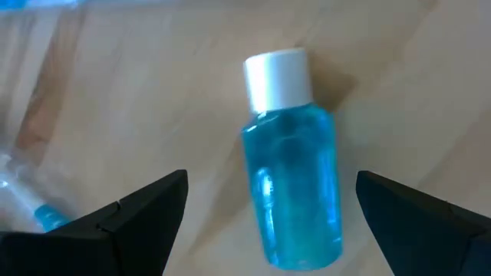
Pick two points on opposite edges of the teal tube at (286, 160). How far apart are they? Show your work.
True size ≈ 3.7 cm
Edges: (245, 163), (335, 157)
Size in the image = √((335 − 245)² + (163 − 157)²) = 90 px
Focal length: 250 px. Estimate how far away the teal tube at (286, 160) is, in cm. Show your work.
Depth = focal length × true size / size in the image = 250 × 3.7 / 90 = 10.3 cm
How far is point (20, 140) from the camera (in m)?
0.122
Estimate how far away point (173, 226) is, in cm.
9.1
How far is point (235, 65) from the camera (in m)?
0.107
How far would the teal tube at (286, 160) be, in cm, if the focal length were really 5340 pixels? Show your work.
Depth = focal length × true size / size in the image = 5340 × 3.7 / 90 = 219.5 cm
